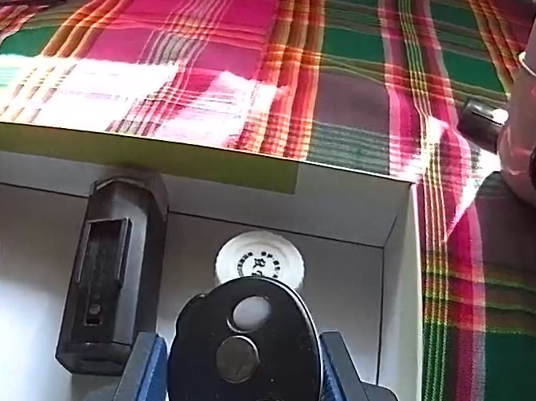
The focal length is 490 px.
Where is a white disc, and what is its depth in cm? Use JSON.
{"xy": [260, 258], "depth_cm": 14.5}
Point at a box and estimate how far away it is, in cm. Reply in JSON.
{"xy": [78, 145], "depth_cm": 16.3}
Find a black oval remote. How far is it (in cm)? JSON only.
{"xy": [244, 381], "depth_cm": 10.3}
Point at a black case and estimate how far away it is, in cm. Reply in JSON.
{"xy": [114, 282], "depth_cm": 13.7}
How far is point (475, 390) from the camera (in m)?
0.139
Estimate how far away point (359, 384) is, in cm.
9.3
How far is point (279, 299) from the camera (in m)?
0.112
